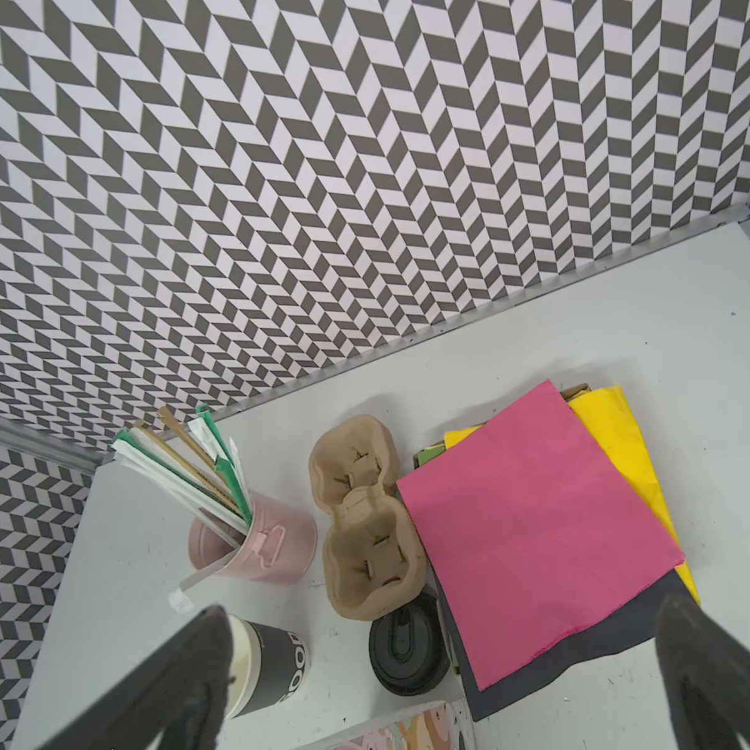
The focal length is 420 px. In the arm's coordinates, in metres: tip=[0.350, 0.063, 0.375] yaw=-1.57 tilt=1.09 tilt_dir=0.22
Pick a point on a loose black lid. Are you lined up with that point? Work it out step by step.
Loose black lid: pixel (404, 649)
Going straight down, the gripper lands at: (578, 671)
Gap right in the image ≈ -0.157 m
Gap up in the image ≈ 0.019 m
Image right, in the arm's axes = (cos(yaw), sin(yaw)) = (cos(-1.57), sin(-1.57)) = (0.001, -1.000)
Image up, in the arm's axes = (-sin(yaw), cos(yaw)) = (1.000, 0.001)
Move = gap right * image right + gap up * image up = -0.157 * (0.001, -1.000) + 0.019 * (1.000, 0.001) = (0.019, 0.157) m
Goal = tip + move = (0.350, 0.063) + (0.019, 0.157) = (0.369, 0.220) m
Distance to move = sqrt(0.019^2 + 0.157^2) = 0.158 m
Lined up (within 0.02 m)? 0.158 >= 0.02, so no
